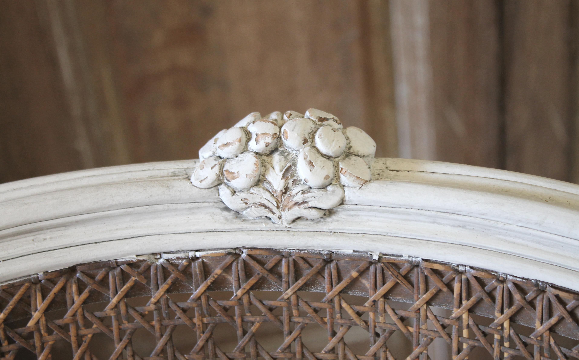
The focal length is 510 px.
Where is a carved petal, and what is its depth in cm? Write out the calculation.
Position in the image: (321, 197)
Opposite edges: (293, 200), (343, 195)
Size in the image = √((343 - 293)² + (200 - 195)²) = 50 px
Actual size ≈ 1.8 cm
Distance from the camera = focal length × actual size / size in the image = 510 × 1.8 / 50 = 18.4 cm
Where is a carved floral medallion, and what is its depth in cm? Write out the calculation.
Position in the image: (285, 164)
Opposite edges: (193, 173), (373, 157)
Size in the image = √((373 - 193)² + (173 - 157)²) = 181 px
Actual size ≈ 6.4 cm
Distance from the camera = focal length × actual size / size in the image = 510 × 6.4 / 181 = 18.0 cm
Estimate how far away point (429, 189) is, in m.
0.173
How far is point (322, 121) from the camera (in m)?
0.184
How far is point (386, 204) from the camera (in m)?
0.176
